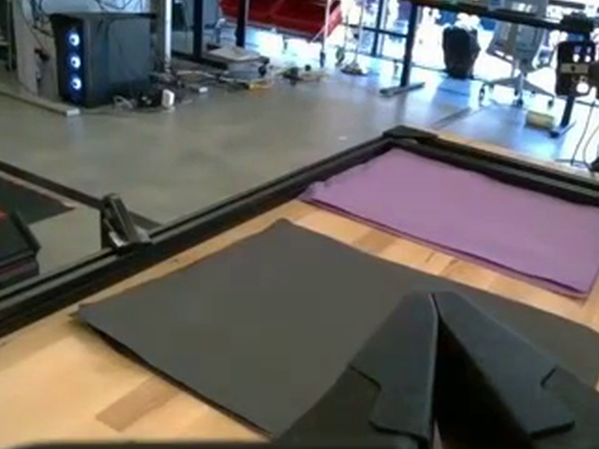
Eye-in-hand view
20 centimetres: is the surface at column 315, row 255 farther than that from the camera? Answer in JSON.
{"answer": true}
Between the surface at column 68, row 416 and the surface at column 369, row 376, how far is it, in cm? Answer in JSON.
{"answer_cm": 31.2}
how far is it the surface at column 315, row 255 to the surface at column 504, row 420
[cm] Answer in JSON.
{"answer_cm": 46.4}
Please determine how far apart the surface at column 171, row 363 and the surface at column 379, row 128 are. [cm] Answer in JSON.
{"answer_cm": 327.7}
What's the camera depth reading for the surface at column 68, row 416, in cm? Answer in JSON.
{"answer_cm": 34.3}
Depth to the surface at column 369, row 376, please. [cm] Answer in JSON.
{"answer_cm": 7.2}
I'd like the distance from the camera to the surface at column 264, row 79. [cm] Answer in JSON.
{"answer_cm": 429.0}
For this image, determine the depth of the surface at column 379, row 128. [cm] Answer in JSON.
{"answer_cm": 354.8}
